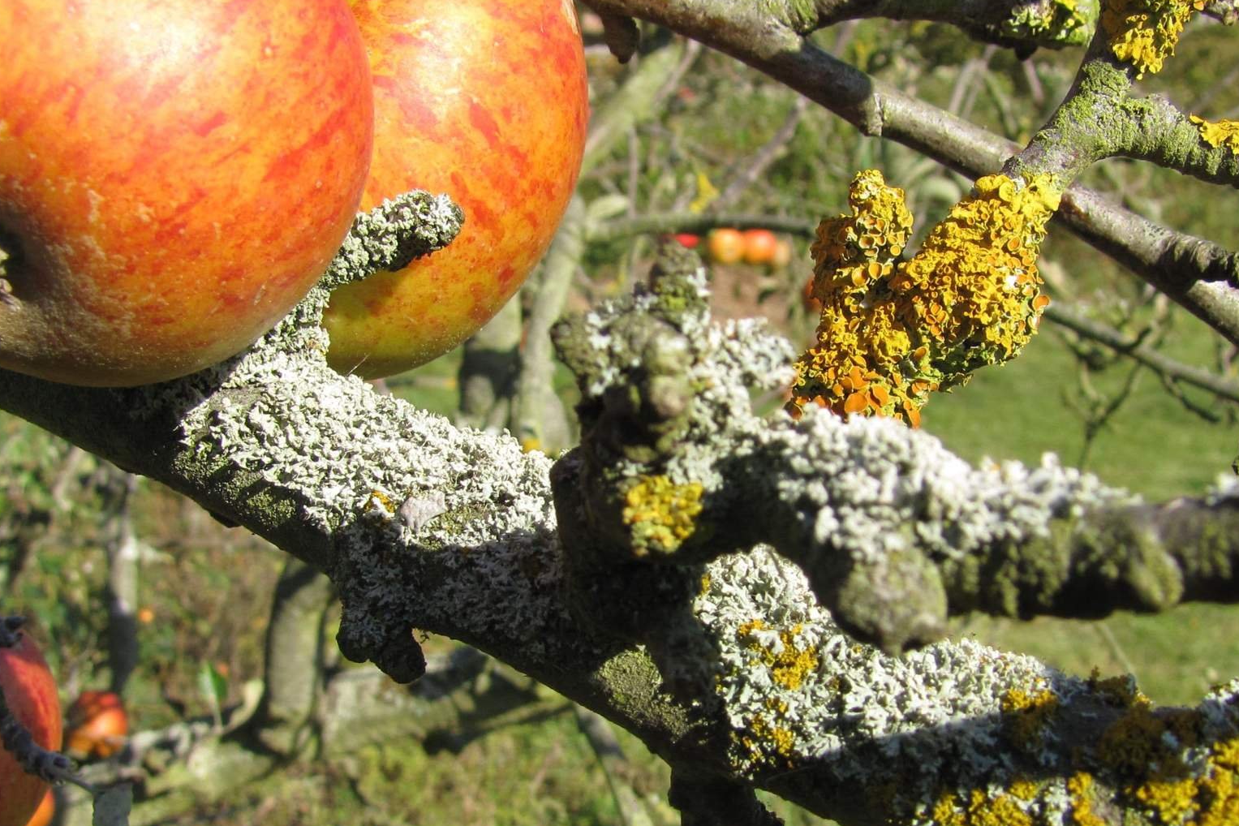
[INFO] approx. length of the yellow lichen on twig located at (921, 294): 0.04 meters.
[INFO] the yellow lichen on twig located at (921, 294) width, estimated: 0.03 meters.
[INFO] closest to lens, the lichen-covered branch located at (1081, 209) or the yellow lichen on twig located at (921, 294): The yellow lichen on twig.
